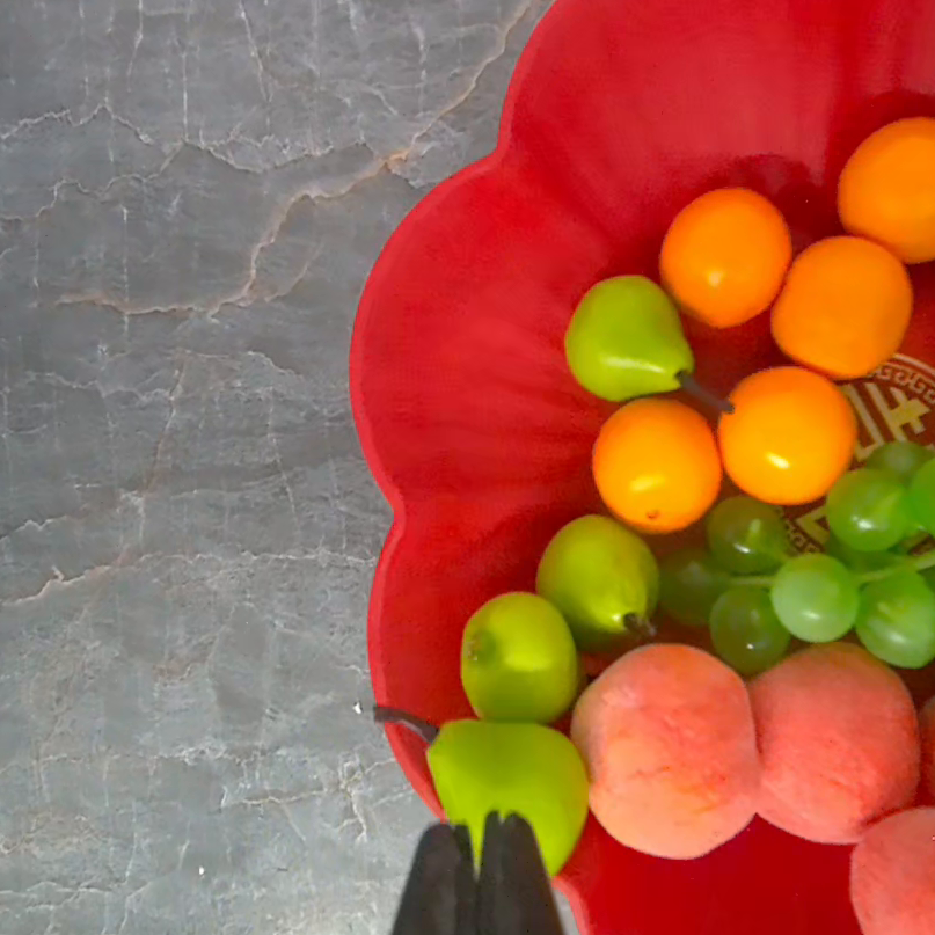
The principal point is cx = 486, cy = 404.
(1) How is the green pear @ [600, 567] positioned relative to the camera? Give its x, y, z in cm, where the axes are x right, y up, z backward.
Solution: (3.1, -3.5, -18.9)
